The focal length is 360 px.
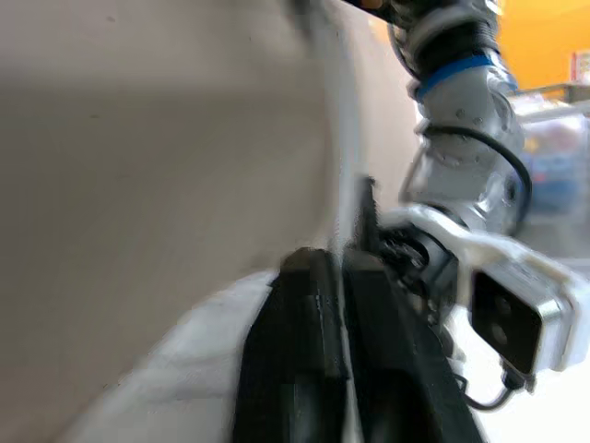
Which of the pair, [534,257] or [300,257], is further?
[534,257]

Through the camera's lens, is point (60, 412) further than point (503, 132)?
No

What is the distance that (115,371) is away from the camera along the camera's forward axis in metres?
0.114

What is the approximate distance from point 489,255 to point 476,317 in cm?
3.0

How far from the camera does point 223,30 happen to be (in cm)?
18.2

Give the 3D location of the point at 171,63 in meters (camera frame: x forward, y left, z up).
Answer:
(0.148, 0.050, 0.065)

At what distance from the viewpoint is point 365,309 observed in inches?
2.55

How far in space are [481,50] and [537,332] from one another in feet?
0.636

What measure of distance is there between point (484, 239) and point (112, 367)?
157mm

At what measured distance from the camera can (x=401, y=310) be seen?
0.065 meters

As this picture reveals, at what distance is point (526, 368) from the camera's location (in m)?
0.139

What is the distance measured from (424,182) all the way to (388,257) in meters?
0.068

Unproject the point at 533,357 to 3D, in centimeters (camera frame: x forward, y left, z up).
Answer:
(13.6, -9.1, -5.1)

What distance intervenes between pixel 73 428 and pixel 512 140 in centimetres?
25.8

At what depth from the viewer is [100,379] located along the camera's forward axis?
11.0 cm

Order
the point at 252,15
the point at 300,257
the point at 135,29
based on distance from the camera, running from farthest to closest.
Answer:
the point at 252,15 > the point at 135,29 > the point at 300,257

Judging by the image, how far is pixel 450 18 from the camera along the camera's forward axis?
23.9cm

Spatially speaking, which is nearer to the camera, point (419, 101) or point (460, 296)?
point (460, 296)

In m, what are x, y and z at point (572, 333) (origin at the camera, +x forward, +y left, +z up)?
(0.133, -0.104, -0.042)

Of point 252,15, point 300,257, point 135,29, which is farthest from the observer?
point 252,15

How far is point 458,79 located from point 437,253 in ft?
0.452

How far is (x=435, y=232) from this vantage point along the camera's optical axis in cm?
17.8

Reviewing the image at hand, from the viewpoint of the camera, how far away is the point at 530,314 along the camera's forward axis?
0.133 metres
